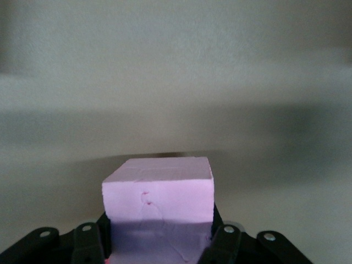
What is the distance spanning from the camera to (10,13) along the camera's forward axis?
165mm

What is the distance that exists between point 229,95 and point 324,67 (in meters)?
0.10

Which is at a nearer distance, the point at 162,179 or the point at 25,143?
the point at 162,179

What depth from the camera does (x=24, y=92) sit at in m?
0.18

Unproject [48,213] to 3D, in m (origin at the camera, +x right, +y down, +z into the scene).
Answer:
(-0.126, 0.078, 0.207)

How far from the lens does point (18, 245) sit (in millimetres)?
99

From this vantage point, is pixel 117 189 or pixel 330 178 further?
pixel 330 178

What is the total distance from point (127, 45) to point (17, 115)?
0.11 m

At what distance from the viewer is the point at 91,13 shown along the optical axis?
17.3 cm

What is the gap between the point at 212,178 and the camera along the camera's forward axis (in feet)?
0.36

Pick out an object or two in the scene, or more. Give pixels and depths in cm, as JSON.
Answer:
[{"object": "pink block", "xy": [157, 189], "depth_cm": 10.9}]

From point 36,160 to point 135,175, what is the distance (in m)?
0.13

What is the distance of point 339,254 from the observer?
27.2 centimetres

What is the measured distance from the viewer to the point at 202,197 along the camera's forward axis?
0.11m

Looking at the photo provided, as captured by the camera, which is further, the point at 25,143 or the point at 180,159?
the point at 25,143

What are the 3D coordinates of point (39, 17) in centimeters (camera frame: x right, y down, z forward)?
(-11.0, -9.3, 16.8)

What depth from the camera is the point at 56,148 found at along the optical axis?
7.61 inches

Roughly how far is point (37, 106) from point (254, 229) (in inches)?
10.21
